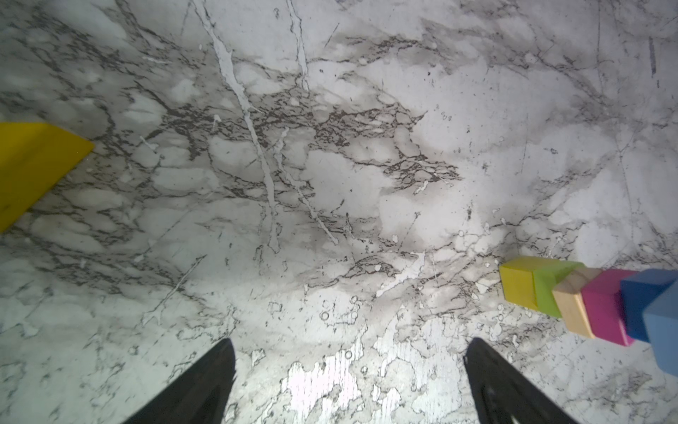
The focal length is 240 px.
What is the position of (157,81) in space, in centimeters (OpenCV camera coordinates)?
(-11.1, -7.4, 13.7)

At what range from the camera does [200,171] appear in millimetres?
142

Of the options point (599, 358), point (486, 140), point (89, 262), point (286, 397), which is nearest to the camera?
point (89, 262)

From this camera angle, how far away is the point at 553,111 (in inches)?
9.01

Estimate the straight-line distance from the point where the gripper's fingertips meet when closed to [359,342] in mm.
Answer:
78

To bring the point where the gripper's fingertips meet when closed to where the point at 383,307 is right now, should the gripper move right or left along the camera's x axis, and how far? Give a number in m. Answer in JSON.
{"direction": "right", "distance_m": 0.026}

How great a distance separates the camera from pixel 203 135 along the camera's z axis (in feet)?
0.47

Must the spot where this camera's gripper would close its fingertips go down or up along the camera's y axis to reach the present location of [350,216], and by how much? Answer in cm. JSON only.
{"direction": "up", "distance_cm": 5.2}

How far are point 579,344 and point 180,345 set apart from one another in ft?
1.09

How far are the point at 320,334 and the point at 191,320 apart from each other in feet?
0.25

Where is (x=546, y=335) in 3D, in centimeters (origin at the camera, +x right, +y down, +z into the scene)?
(17.9, 9.9, 21.5)

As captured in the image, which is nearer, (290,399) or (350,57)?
(290,399)

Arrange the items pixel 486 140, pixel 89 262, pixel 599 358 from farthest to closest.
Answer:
1. pixel 599 358
2. pixel 486 140
3. pixel 89 262

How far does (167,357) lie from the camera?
0.438 ft

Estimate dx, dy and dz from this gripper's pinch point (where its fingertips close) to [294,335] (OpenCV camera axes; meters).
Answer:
(-0.034, 0.021, 0.059)

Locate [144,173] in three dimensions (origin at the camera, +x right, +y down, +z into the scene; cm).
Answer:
(-11.6, -2.3, 13.4)

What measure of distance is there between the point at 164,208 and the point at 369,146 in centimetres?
13.5

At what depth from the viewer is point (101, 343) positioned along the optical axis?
0.12 m

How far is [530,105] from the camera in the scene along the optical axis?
0.723 ft

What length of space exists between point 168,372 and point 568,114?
0.38 metres

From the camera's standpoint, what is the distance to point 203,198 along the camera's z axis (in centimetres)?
14.2

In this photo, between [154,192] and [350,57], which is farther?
[350,57]

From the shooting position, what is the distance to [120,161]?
131 millimetres

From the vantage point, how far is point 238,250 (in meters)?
0.15

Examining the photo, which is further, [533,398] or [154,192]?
[154,192]

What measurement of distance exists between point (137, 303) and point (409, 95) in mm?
218

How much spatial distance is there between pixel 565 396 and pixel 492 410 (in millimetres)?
226
